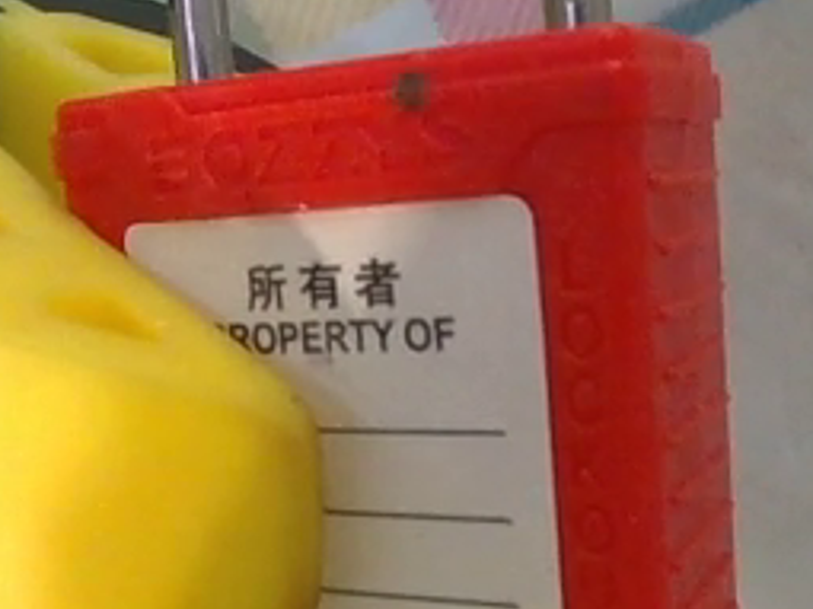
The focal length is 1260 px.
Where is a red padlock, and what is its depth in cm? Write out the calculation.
Position in the image: (438, 412)
Opposite edges: (113, 242), (715, 212)
Size in pixels = √((715 − 113)² + (242 − 212)²) = 603 px
Real size ≈ 3.6 cm
Distance = focal length × real size / size in pixels = 1260 × 3.6 / 603 = 7.5 cm
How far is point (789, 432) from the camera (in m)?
0.441
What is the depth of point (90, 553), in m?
0.070
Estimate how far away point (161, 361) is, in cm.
6.9
